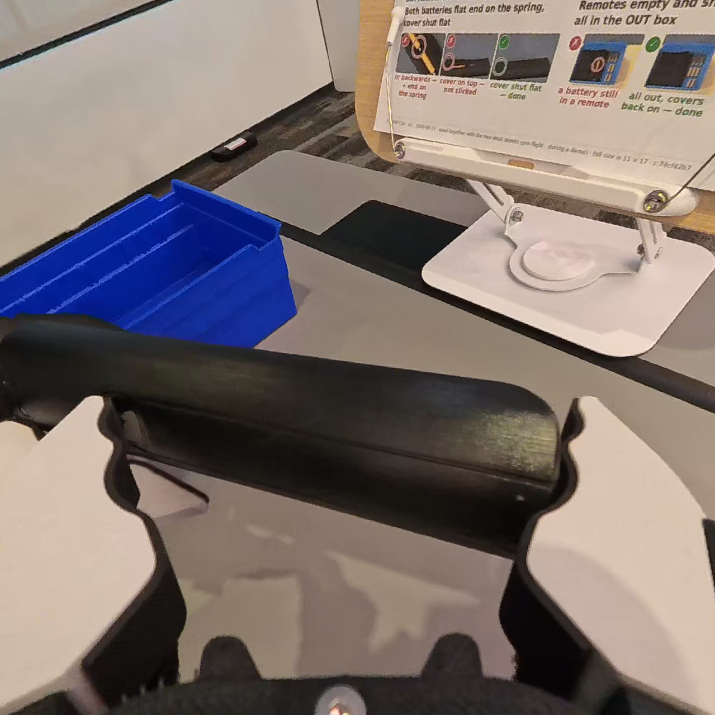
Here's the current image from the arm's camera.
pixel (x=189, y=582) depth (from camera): 30 cm
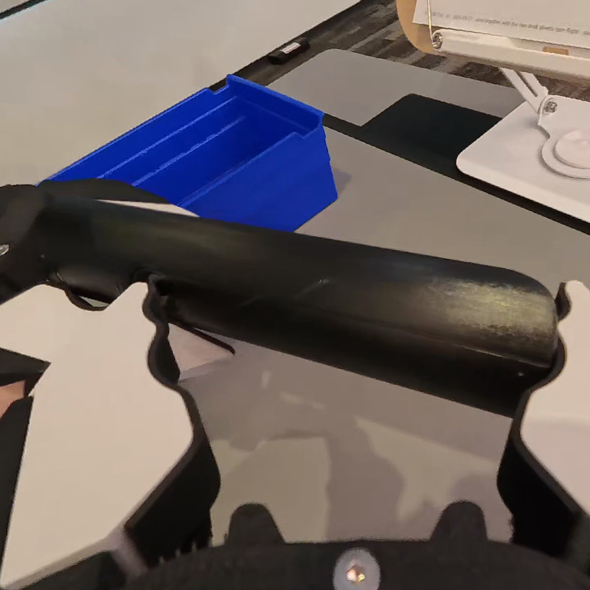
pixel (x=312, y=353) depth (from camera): 12 cm
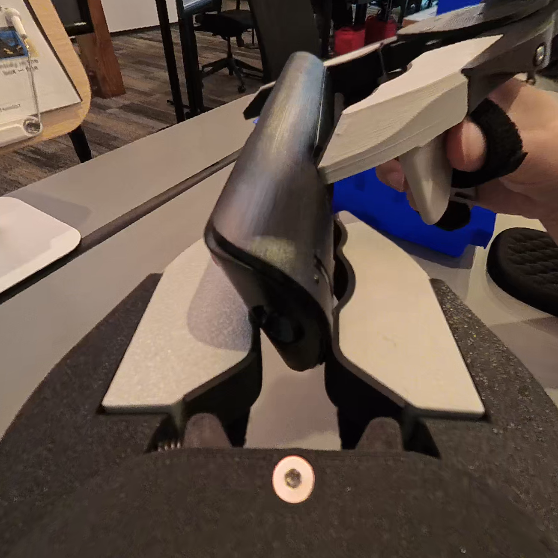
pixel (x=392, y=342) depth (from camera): 8 cm
